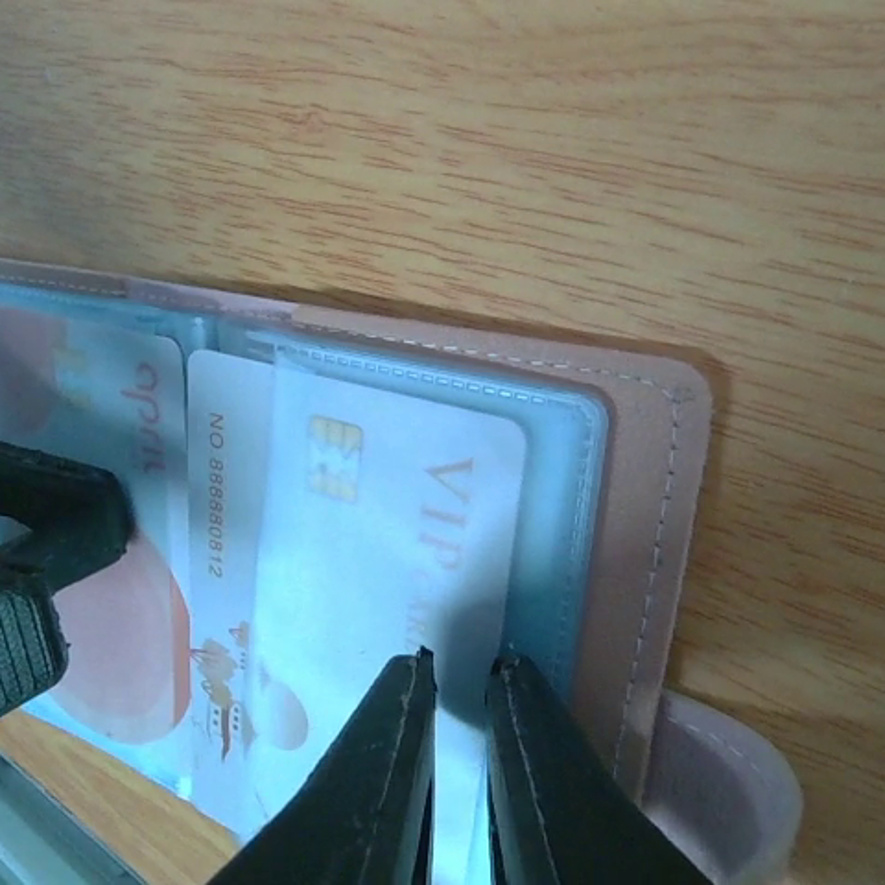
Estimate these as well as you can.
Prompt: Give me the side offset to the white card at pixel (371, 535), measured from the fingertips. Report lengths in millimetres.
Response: Left 12 millimetres.

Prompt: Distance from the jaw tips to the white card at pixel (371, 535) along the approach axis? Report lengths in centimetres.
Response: Roughly 1.2 centimetres.

